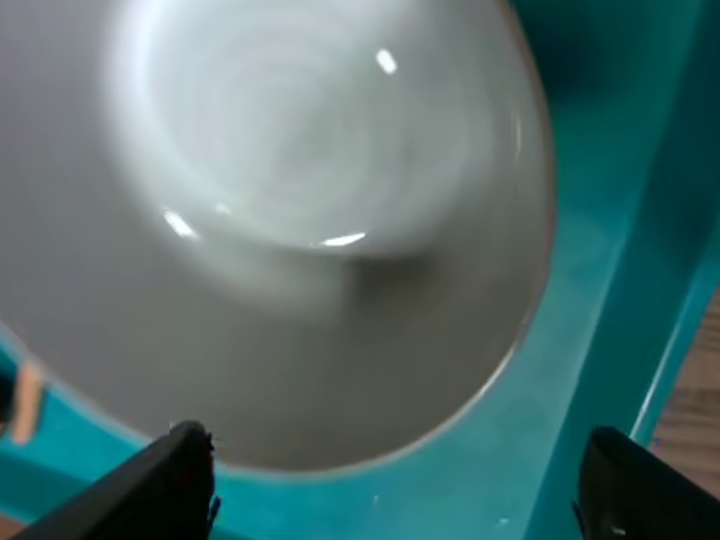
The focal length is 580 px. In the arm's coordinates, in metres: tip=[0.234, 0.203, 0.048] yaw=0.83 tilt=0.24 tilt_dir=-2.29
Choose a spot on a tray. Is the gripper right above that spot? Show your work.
Tray: at (674, 11)
Spot straight below the gripper: (409, 403)
Gap right in the image ≈ 0.040 m
Gap up in the image ≈ 0.065 m
Image right, in the arm's axes = (cos(yaw), sin(yaw)) = (cos(0.83), sin(0.83)) = (0.675, 0.738)
Image up, in the arm's axes = (-sin(yaw), cos(yaw)) = (-0.738, 0.675)
Move = gap right · image right + gap up · image up = 0.040 · (0.675, 0.738) + 0.065 · (-0.738, 0.675) = (-0.021, 0.073) m
Goal = tip + move = (0.234, 0.203) + (-0.021, 0.073) = (0.213, 0.276) m
Distance to move = √((-0.021)² + 0.073²) = 0.076 m
Lined up (within 0.02 m)? 0.076 ≥ 0.02, so no
